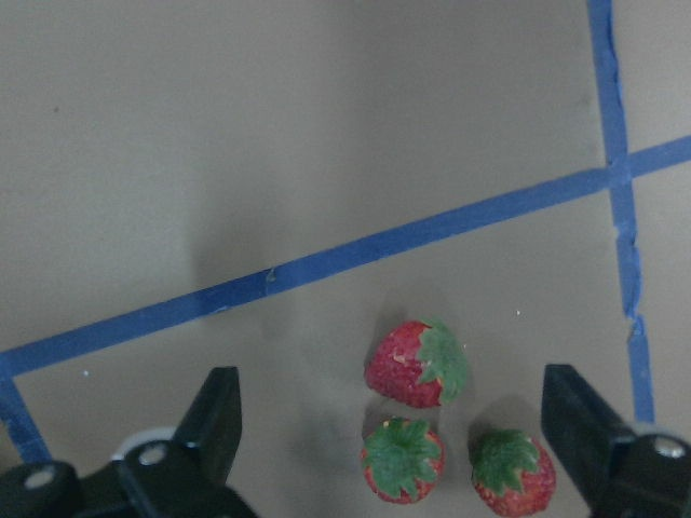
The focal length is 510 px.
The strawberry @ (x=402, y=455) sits 3.9 centimeters from the gripper's fingertips.
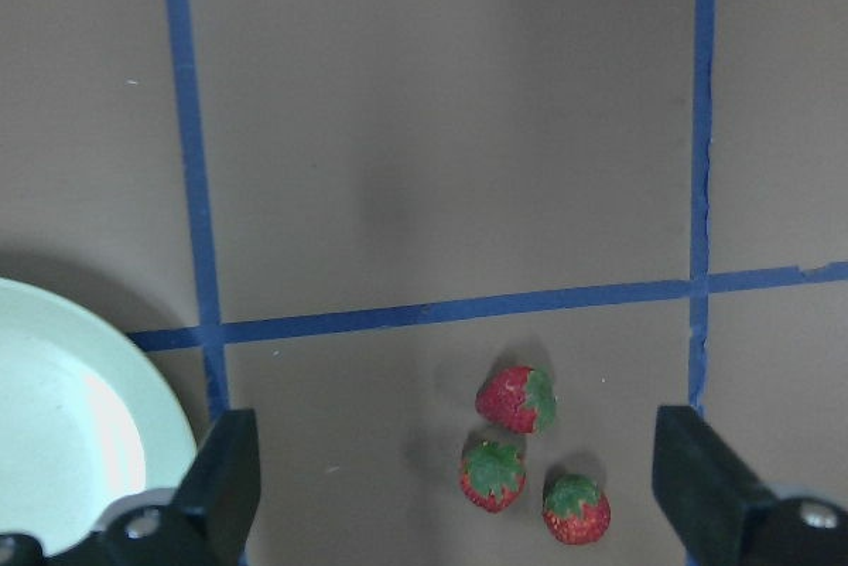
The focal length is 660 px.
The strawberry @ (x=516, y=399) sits 14.9 centimeters from the gripper's fingertips.
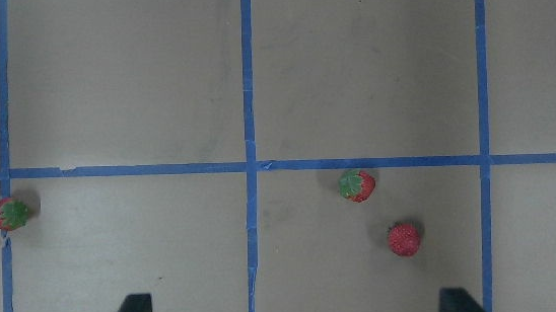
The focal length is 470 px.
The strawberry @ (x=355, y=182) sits 29.1 centimeters from the gripper's fingertips.
